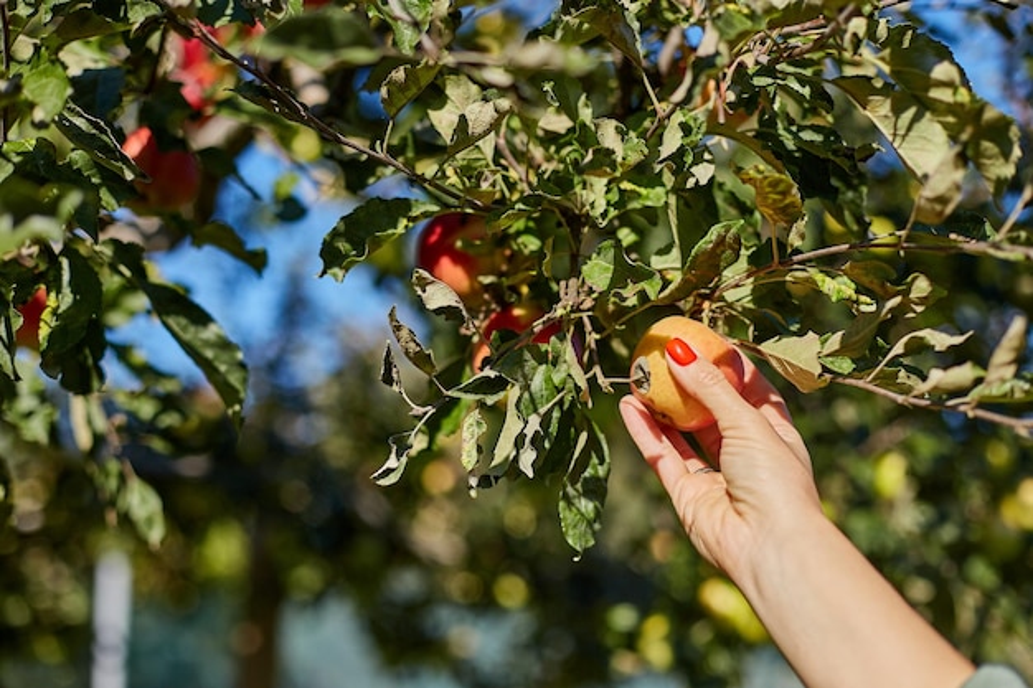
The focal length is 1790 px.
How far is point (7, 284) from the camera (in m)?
1.06
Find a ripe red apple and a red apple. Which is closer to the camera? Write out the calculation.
Ripe red apple: pixel (664, 381), depth: about 102.9 cm
Red apple: pixel (457, 253), depth: about 116.1 cm
Depths: 102.9 < 116.1
Closer to the camera: ripe red apple
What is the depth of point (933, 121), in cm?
91.0
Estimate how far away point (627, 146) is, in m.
0.99
